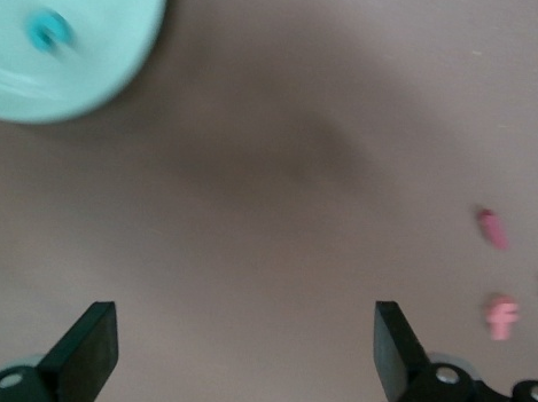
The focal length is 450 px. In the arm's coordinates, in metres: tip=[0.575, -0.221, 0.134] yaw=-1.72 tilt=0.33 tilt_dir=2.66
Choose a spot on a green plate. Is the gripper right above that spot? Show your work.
Green plate: at (77, 37)
Spot straight below the gripper: (281, 155)
Offset right in the image ≈ -0.125 m
Offset up in the image ≈ 0.077 m
Image right, in the arm's axes = (cos(yaw), sin(yaw)) = (cos(-1.72), sin(-1.72)) = (-0.149, -0.989)
Image up, in the arm's axes = (-sin(yaw), cos(yaw)) = (0.989, -0.149)
Move = offset right × image right + offset up × image up = -0.125 × (-0.149, -0.989) + 0.077 × (0.989, -0.149) = (0.095, 0.112) m
New position = tip + move = (0.575, -0.221) + (0.095, 0.112) = (0.670, -0.109) m
Distance to move = √(0.095² + 0.112²) = 0.147 m
Lined up (within 0.02 m)? 0.147 ≥ 0.02, so no
